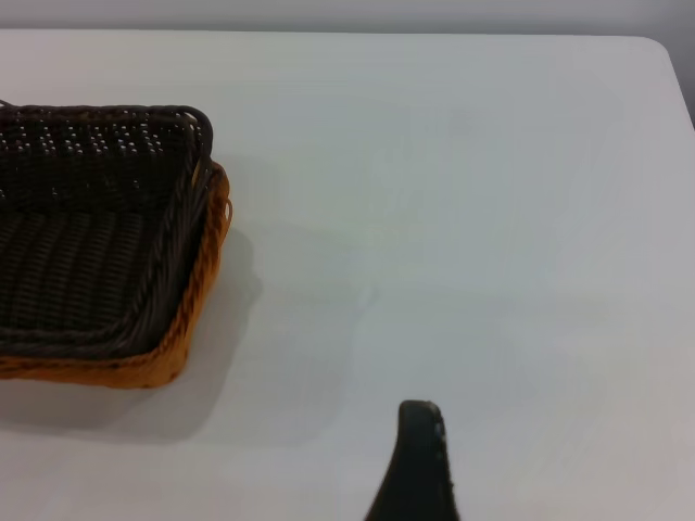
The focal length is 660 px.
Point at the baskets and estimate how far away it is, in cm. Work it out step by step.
Pixel: (99, 250)
Edge pixels: (116, 106), (116, 388)
Size in the image = 388 - 106 = 282 px
Actual size ~ 21.5 cm
Depth = focal length * actual size / size in the image = 660 * 21.5 / 282 = 50.3 cm
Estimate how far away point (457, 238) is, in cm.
57.4
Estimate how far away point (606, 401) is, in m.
0.492
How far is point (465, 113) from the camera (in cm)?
65.5
